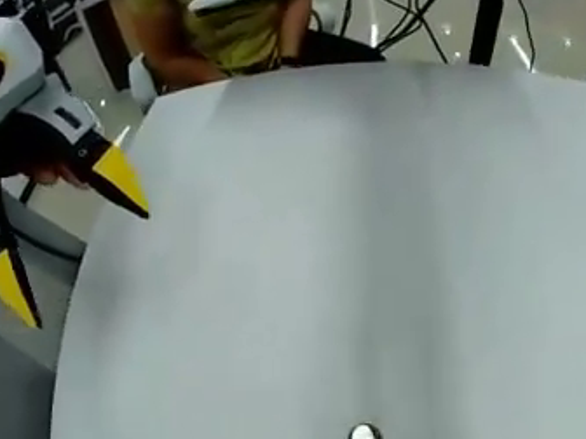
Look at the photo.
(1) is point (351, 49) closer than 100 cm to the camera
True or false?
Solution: true
